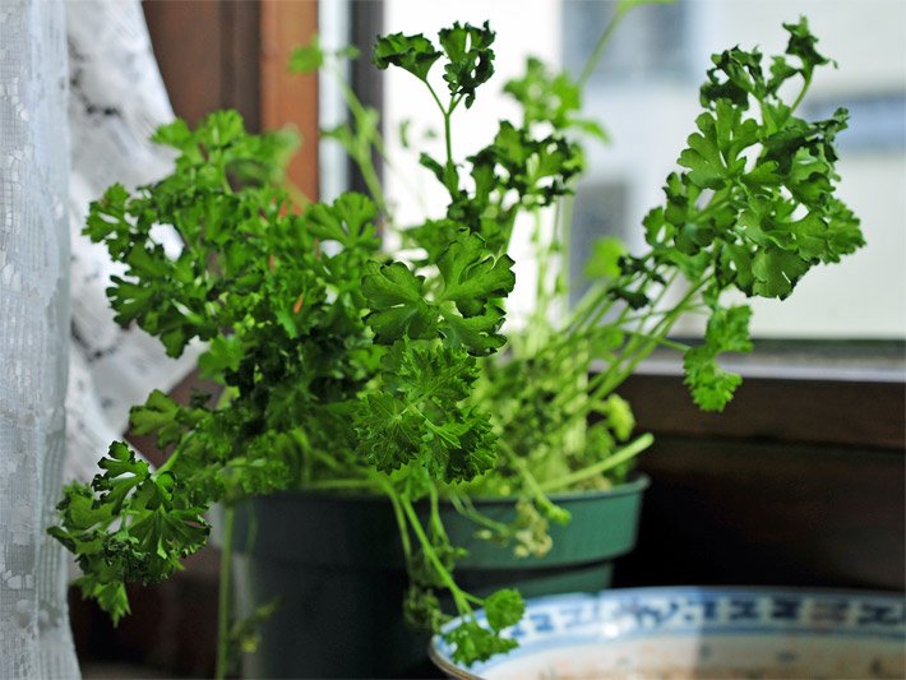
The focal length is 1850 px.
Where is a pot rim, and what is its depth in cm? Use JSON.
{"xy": [482, 499], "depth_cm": 67.0}
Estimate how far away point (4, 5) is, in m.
0.56
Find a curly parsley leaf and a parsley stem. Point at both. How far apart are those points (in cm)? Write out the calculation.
Curly parsley leaf: at (707, 355), depth ≈ 60.3 cm
Parsley stem: at (435, 558), depth ≈ 60.3 cm
Gap across the image ≈ 11.1 cm
Depth gap = 60.3 - 60.3 = 0.0 cm
Total distance = √(gap across the image² + depth gap²) = √(11.1² + 0.0²) = 11.1 cm
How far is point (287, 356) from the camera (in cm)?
58.1
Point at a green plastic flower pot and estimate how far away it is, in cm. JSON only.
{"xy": [371, 576], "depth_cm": 66.8}
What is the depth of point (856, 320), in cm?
82.7
